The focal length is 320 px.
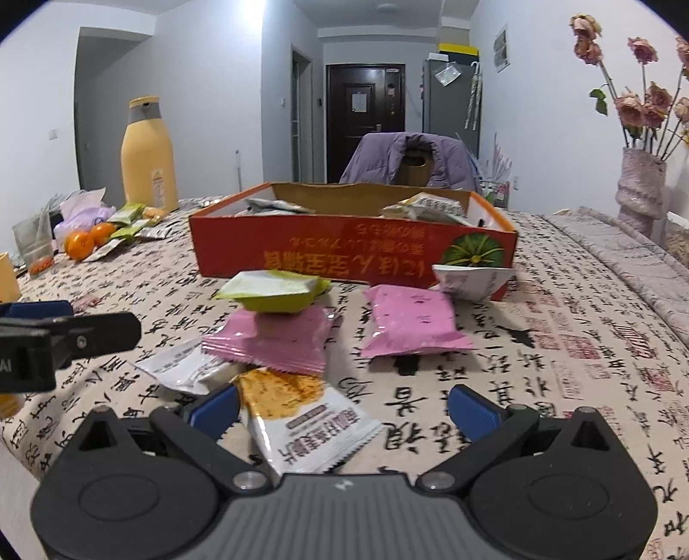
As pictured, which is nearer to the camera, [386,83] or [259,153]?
[259,153]

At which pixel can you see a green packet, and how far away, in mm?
(275, 291), 170 mm

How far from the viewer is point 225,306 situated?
279 mm

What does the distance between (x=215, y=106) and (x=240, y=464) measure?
10.639ft

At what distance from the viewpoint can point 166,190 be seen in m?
0.65

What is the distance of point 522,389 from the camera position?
0.18m

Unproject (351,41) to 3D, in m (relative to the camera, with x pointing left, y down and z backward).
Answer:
(-0.092, -3.978, -3.482)

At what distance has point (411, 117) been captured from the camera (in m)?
4.04

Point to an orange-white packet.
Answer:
(297, 418)

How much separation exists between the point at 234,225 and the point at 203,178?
3018 mm

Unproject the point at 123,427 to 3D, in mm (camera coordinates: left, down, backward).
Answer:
(58, 30, -65)

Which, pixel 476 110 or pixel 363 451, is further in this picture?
pixel 476 110

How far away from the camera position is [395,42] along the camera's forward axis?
132.69 inches

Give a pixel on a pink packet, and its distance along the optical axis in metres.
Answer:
[275,340], 0.183 metres

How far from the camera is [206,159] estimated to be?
8.664 ft

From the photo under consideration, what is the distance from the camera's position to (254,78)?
7.274 feet

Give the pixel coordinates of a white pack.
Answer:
(471,280)

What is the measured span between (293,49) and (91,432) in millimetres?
4062

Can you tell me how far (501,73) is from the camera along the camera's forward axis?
1.68 m

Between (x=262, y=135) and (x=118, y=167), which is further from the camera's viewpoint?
(x=118, y=167)

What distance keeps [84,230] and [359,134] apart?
4.61 metres
